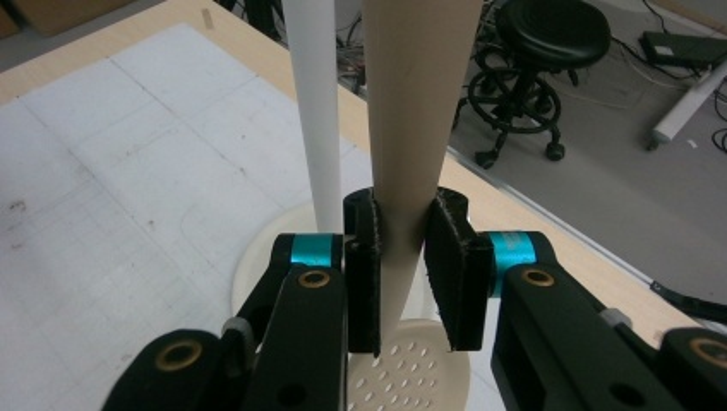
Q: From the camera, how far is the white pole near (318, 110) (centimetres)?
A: 16.2 cm
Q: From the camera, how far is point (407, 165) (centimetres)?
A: 8.7 cm
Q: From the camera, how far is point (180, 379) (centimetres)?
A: 5.1 cm
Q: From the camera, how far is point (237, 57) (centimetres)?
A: 58.5 cm
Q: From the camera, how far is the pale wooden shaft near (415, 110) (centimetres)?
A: 7.4 cm
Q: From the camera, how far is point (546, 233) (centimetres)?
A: 43.0 cm
